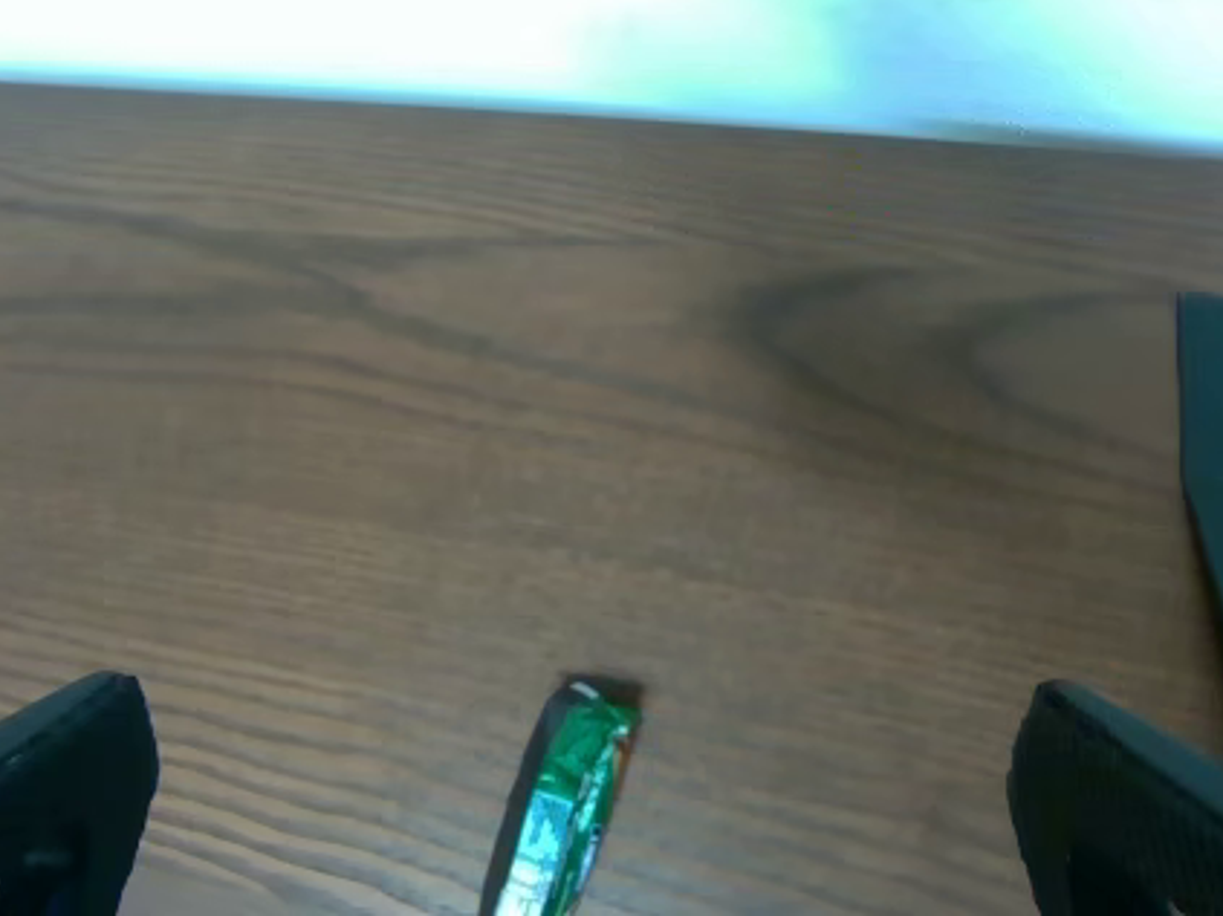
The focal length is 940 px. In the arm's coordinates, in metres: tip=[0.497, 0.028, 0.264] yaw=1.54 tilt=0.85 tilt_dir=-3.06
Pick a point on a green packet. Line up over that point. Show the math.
Green packet: pixel (562, 796)
Where the gripper would land: (661, 768)
Gap right in the image ≈ -0.033 m
Gap up in the image ≈ -0.010 m
Image right, in the arm's axes = (cos(yaw), sin(yaw)) = (cos(1.54), sin(1.54)) = (0.031, 1.000)
Image up, in the arm's axes = (-sin(yaw), cos(yaw)) = (-1.000, 0.031)
Move = gap right × image right + gap up × image up = -0.033 × (0.031, 1.000) + (-0.010) × (-1.000, 0.031) = (0.009, -0.033) m
Target = tip + move = (0.497, 0.028) + (0.009, -0.033) = (0.506, -0.005) m
Length of the move = √(0.009² + (-0.033)²) = 0.034 m
Lined up before the move (within 0.02 m)? 0.034 ≥ 0.02, so no
